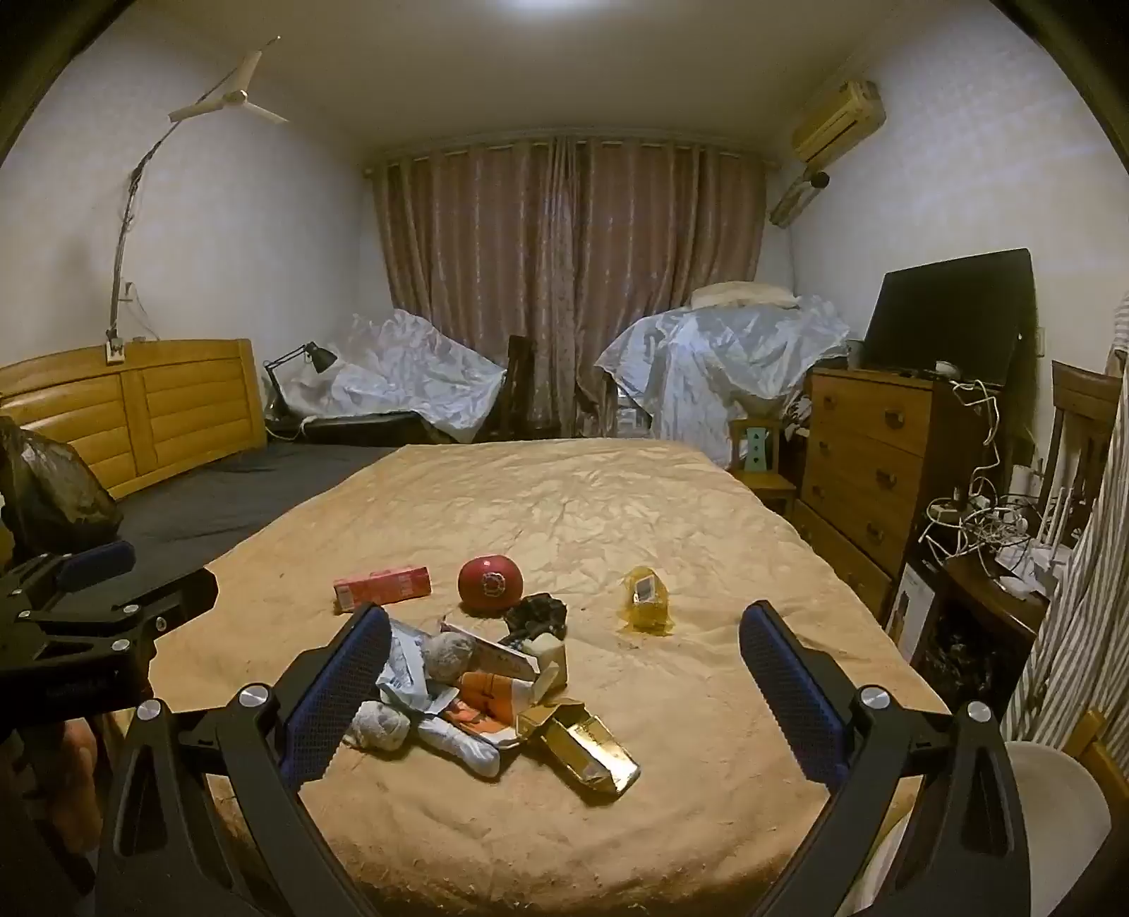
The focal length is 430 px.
(1) Set the gripper width for the red round tin: how wide is it?
A: 4.2 cm
B: 7.8 cm
C: 27.4 cm
D: 14.7 cm
Solution: B
(2) Next: the gold wrapper @ (590, 755) or the pink carton, which is closer to the camera?
A: the pink carton
B: the gold wrapper
Solution: B
(3) How far back from the lens is the yellow wrapper @ (646, 600)?
A: 47.2 cm
B: 21.9 cm
C: 10.2 cm
Solution: A
